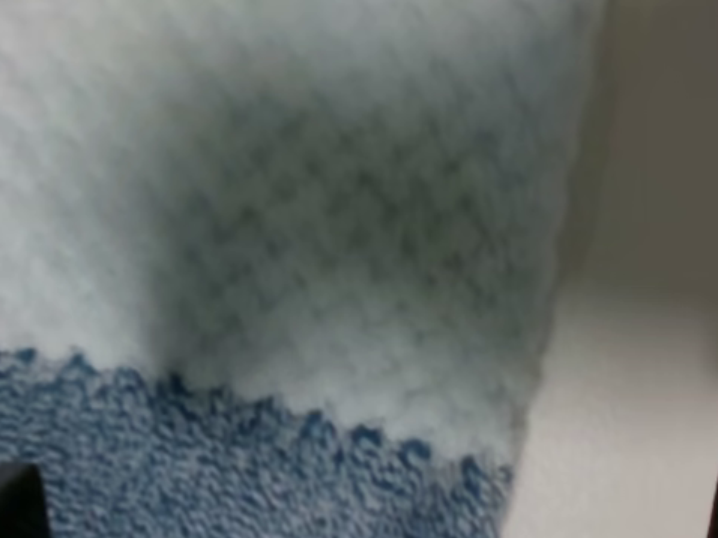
please estimate depth for the spot at (x=292, y=298)
Roughly is fine.
Roughly 0.14 metres.
Guess how far the spot at (x=640, y=214) is from the lens. Roughly is fine.
Around 0.14 metres.
i need the depth for the spot at (x=467, y=281)
Roughly is fine.
The depth is 0.14 metres.
